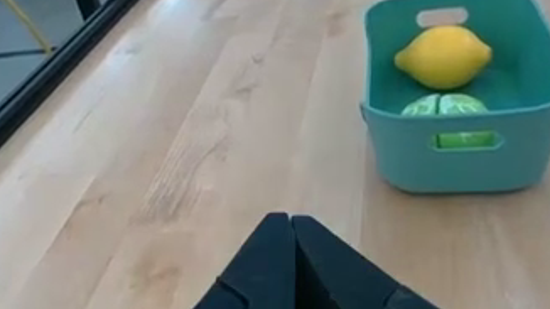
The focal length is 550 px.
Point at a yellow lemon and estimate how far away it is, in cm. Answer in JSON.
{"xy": [446, 56], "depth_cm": 35.0}
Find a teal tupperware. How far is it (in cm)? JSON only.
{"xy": [523, 86], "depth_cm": 33.7}
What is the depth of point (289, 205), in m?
0.322
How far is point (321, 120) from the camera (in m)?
0.386
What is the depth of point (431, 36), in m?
0.360
